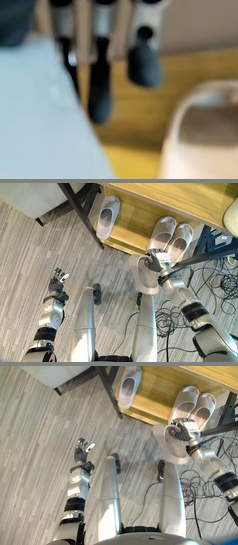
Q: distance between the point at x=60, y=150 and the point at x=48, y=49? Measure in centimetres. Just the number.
3.8
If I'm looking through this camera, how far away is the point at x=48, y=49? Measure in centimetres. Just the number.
8.5
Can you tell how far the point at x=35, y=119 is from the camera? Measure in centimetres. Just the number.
7.7
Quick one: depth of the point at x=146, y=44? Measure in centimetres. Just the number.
10.7
